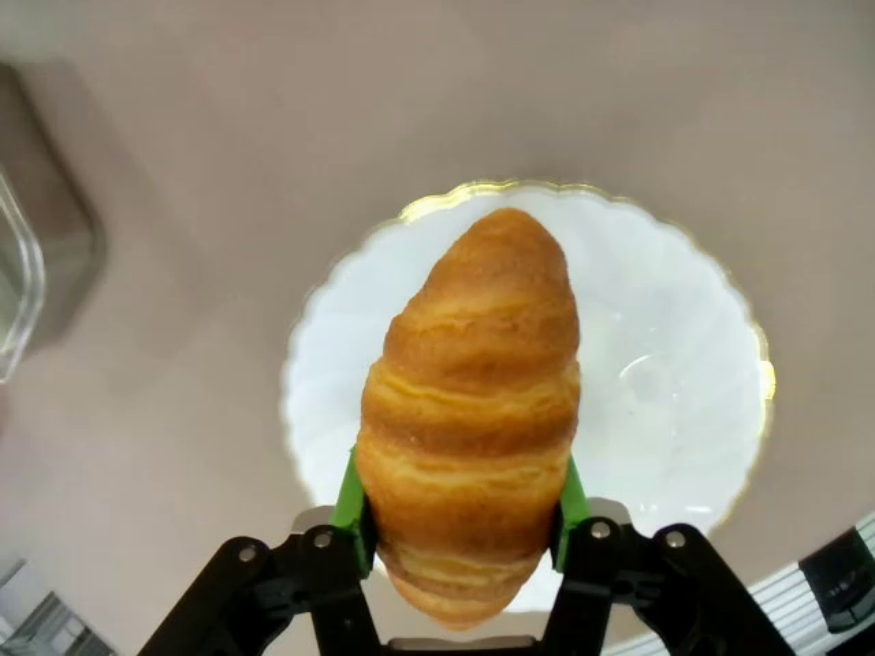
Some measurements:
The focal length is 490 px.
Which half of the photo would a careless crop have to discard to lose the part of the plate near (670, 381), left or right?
right

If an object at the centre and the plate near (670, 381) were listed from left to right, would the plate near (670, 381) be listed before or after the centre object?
after

